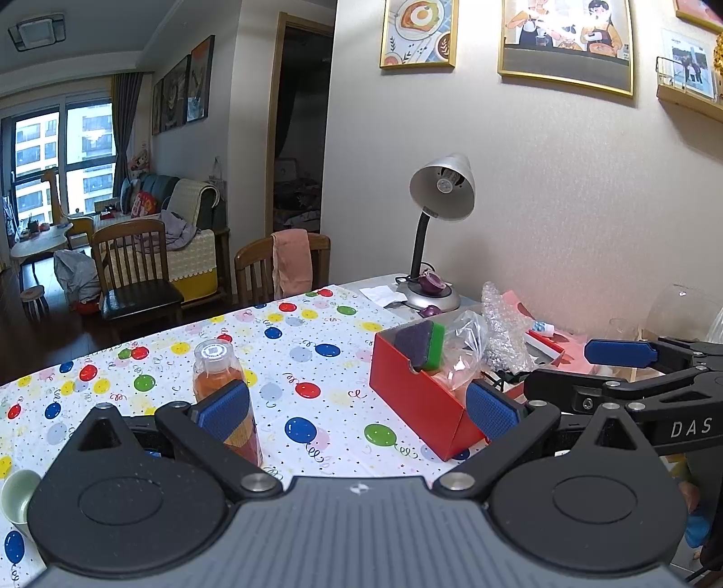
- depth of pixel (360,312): 82.1 centimetres
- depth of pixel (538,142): 72.4 centimetres
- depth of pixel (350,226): 130.5 centimetres
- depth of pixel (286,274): 132.2 centimetres
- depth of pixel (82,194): 326.0 centimetres
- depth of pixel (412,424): 48.4 centimetres
